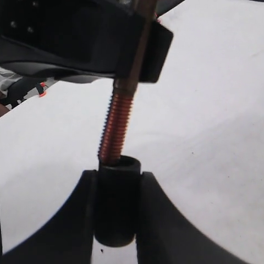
Could you work out the distance between the spot at pixel (147, 71) and the sleeve @ (117, 211)? I need it in mm. Digits only. 56
Compute the depth of the sleeve @ (117, 211) in camera coordinates. I need it in mm. Digits only. 108
If you measured straight from the spot at pixel (125, 219) to the spot at pixel (116, 27) with a ruler, what would you get? I need it in mm. Digits only. 73
